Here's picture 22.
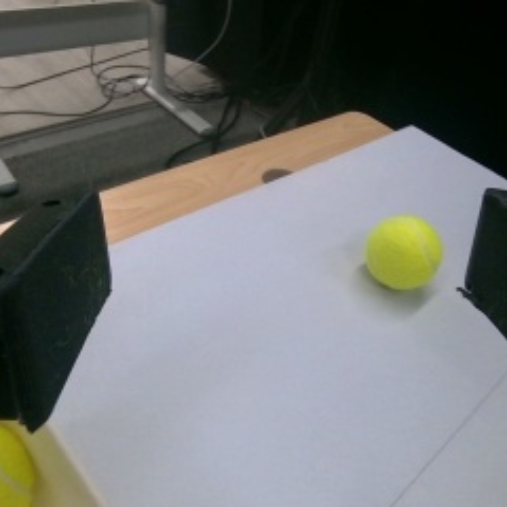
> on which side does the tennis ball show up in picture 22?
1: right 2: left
1: right
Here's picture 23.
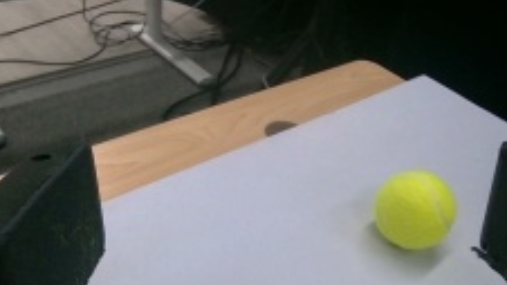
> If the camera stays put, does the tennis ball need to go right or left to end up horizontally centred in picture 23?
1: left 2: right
1: left
